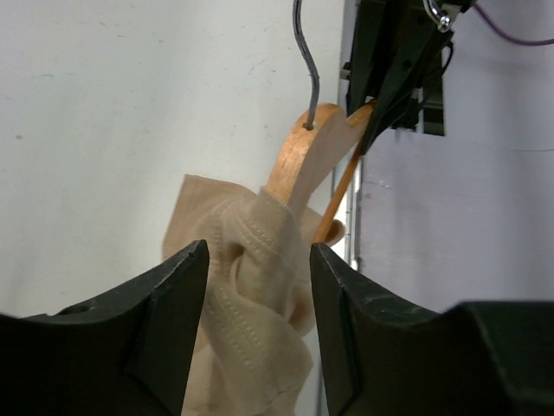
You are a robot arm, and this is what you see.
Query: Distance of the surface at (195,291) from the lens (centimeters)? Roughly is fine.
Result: 12
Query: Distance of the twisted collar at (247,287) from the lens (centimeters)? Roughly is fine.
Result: 15
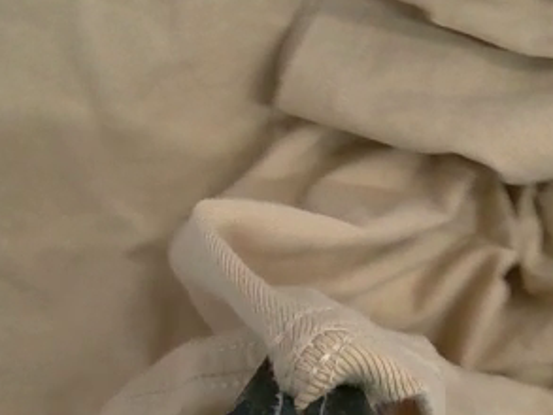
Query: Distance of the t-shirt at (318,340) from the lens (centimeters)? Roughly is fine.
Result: 12
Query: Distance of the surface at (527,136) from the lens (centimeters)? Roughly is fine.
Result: 25
